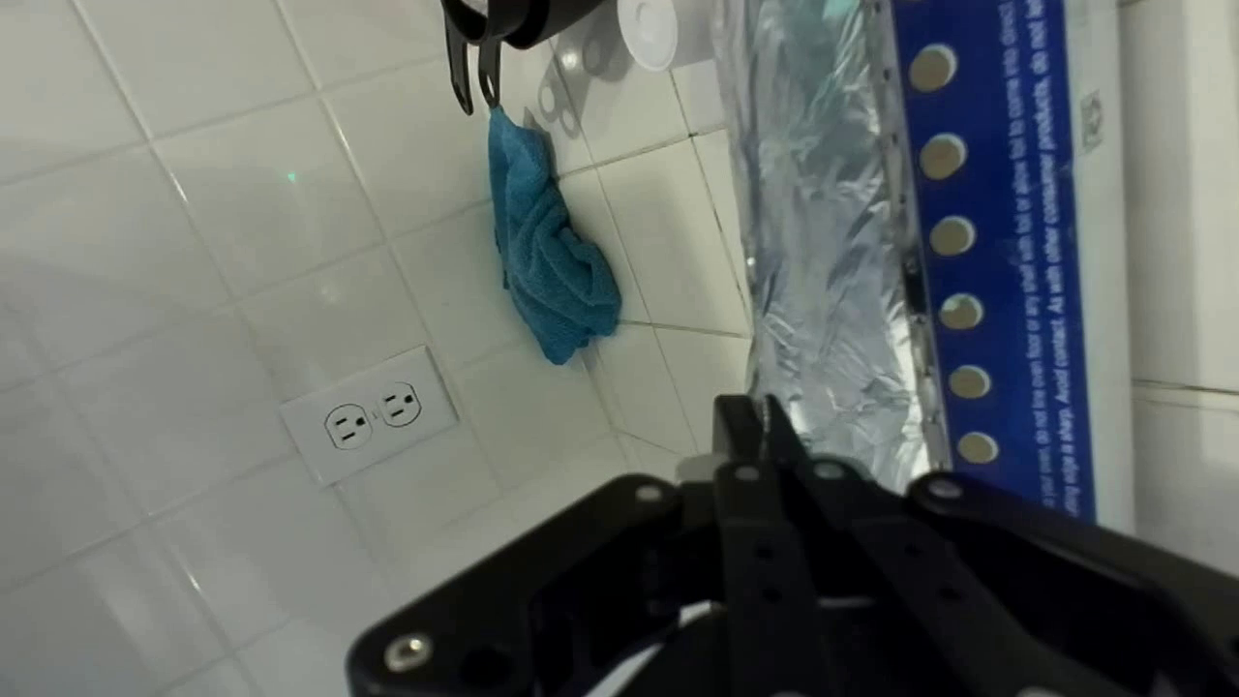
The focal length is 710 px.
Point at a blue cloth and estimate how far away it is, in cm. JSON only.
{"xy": [557, 272], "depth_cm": 51.3}
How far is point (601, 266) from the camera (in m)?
0.506
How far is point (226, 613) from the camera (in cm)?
51.9
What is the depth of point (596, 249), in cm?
50.9
